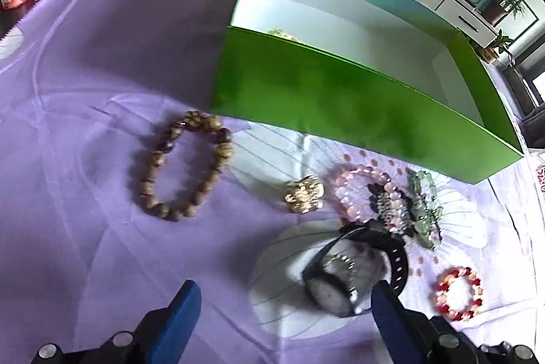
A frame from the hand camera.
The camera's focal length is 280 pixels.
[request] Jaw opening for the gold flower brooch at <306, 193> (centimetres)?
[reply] 2.6 centimetres, roughly.
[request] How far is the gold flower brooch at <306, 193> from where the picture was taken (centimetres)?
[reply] I'd say 16.9 centimetres.
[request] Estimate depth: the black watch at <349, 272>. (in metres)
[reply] Approximately 0.175 metres.
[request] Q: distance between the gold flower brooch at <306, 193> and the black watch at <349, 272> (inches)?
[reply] Roughly 2.3 inches in a straight line.
